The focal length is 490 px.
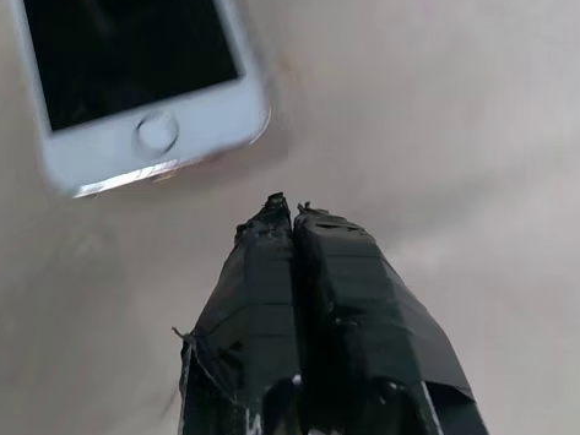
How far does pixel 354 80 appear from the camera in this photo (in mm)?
134

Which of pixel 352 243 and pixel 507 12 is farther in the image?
pixel 507 12

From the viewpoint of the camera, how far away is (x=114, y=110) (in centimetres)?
11.3

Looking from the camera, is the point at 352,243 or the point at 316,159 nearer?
the point at 352,243

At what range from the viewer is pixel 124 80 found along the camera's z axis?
11.4 centimetres

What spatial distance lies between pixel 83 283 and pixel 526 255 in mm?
116

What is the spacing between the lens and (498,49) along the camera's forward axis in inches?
5.51

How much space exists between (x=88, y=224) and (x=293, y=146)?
0.06 metres

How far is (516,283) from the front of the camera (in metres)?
0.13

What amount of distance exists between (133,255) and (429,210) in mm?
79

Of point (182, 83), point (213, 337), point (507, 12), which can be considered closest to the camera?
point (213, 337)

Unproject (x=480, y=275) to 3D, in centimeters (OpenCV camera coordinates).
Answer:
(4.9, 1.5, 13.3)

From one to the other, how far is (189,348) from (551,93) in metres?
0.13

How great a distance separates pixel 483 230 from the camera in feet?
0.44

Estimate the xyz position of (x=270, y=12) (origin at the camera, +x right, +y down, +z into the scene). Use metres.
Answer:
(-0.005, -0.057, 0.131)

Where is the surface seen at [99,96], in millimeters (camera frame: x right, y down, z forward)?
(-47, -30, 113)

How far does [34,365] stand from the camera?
0.12 meters

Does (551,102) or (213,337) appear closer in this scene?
(213,337)

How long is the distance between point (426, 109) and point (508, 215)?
36 millimetres

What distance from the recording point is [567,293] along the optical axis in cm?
13.4

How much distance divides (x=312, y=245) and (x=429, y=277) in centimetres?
6.4

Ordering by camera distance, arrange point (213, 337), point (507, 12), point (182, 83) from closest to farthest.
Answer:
point (213, 337), point (182, 83), point (507, 12)

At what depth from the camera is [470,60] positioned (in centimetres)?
13.9
